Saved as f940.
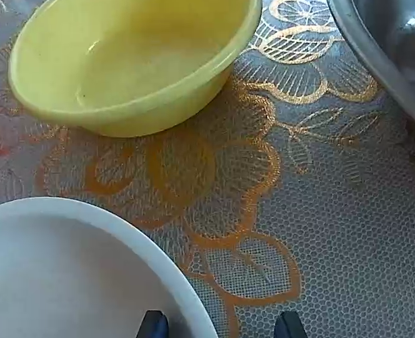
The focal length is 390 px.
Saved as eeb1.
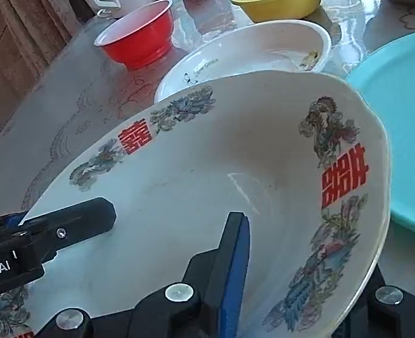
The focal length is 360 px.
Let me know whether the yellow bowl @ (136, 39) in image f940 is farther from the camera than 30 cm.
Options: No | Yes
No
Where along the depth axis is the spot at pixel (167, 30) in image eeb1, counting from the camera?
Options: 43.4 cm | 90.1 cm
43.4 cm
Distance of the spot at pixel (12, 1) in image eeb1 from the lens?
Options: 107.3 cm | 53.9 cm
107.3 cm
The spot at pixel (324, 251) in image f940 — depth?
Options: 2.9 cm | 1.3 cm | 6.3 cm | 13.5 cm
13.5 cm
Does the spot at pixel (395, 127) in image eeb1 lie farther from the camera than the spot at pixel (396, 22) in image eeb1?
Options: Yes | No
No
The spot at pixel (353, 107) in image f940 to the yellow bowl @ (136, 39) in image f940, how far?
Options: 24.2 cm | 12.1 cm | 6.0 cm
12.1 cm
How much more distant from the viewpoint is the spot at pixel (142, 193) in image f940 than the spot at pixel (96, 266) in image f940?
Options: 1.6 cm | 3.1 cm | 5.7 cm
3.1 cm
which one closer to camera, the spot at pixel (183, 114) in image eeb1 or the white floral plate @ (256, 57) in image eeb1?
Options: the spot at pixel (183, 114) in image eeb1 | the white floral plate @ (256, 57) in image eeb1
the spot at pixel (183, 114) in image eeb1
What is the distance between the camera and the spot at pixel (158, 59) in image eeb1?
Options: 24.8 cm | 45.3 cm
45.3 cm
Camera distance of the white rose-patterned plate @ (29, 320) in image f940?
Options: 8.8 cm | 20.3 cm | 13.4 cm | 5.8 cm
13.4 cm
